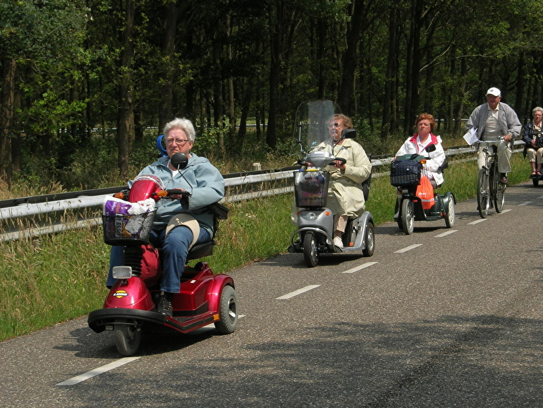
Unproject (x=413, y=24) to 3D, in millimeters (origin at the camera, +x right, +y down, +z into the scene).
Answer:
(6304, -7959, 37844)

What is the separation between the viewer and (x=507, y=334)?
643 cm

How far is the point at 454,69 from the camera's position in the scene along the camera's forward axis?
51.9 m

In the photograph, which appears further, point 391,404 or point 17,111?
point 17,111

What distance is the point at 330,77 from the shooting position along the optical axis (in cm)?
4194

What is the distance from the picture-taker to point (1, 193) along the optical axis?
1348cm

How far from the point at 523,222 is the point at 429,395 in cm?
991

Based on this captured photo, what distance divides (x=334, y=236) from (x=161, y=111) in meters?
16.1

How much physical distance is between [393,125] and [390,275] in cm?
3660

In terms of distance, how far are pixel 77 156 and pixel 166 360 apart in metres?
23.8

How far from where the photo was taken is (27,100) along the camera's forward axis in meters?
30.7

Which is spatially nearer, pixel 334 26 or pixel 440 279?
pixel 440 279

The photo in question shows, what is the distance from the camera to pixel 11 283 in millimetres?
8242

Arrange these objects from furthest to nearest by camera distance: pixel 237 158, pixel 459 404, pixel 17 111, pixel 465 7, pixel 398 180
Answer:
pixel 465 7
pixel 237 158
pixel 17 111
pixel 398 180
pixel 459 404

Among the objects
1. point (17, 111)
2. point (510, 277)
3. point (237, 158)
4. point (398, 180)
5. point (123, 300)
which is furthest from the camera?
point (237, 158)

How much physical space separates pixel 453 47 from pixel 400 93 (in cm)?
1527

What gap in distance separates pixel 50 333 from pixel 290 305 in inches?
85.4

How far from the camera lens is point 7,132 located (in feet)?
79.5

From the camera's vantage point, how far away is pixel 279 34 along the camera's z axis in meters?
31.9

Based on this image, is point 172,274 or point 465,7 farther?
point 465,7

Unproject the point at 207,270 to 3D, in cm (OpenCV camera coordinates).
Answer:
(-52, 54, 696)

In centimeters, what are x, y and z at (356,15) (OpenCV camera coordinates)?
(281, -625, 2842)

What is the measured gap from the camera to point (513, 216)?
1515 centimetres
